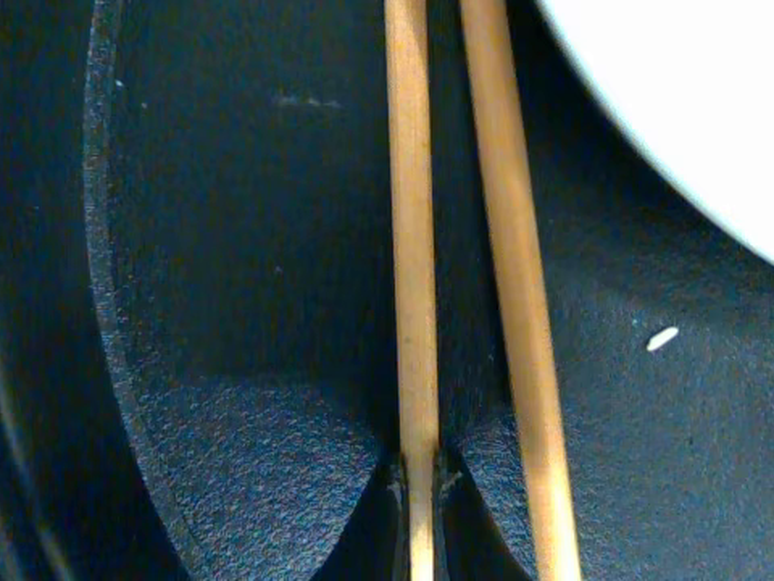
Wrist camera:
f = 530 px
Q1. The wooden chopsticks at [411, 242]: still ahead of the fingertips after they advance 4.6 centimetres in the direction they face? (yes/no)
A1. no

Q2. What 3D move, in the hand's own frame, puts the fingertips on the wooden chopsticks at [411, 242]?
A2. left 0.2 centimetres, up 3.7 centimetres and forward 2.3 centimetres

